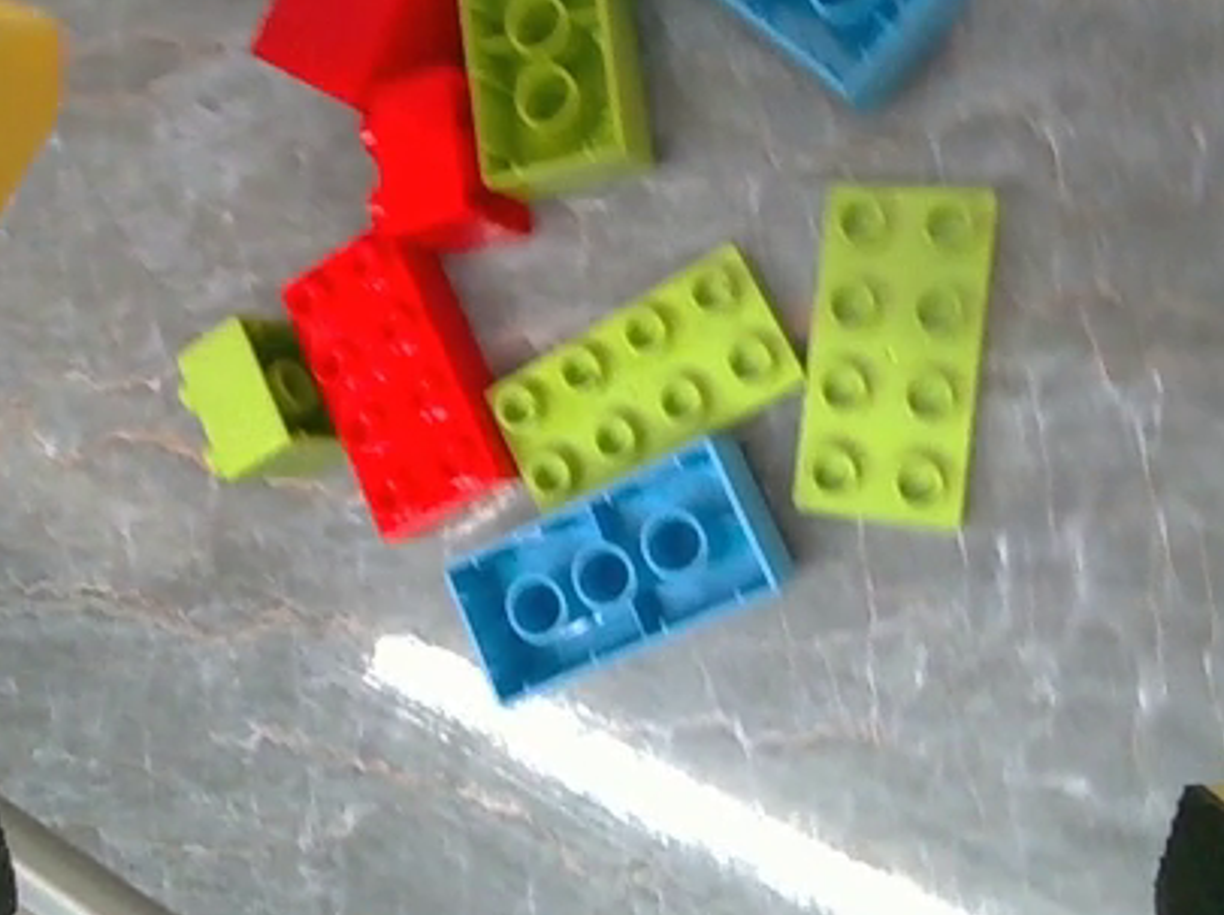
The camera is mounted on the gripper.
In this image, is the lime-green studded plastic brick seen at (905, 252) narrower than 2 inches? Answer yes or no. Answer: yes
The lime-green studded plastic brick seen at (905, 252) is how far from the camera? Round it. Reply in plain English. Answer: It's about 9 inches away.
